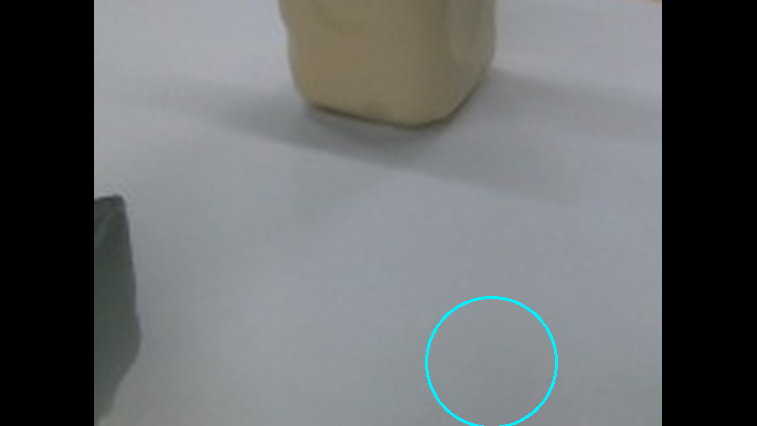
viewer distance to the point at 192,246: 26 cm
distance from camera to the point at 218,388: 21 cm
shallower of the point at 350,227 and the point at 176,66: the point at 350,227
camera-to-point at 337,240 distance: 25 cm
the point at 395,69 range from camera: 29 cm
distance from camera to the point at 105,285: 8 cm
